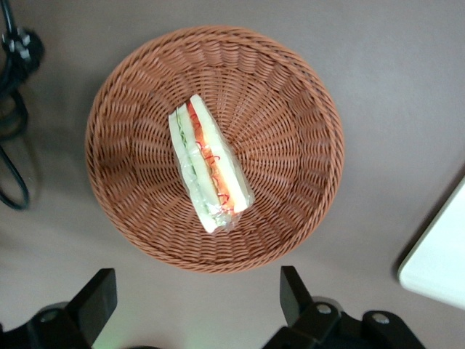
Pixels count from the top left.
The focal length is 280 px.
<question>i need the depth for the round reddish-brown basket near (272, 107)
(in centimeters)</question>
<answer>about 33.7 centimeters</answer>
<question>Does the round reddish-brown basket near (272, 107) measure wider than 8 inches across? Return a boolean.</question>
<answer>true</answer>
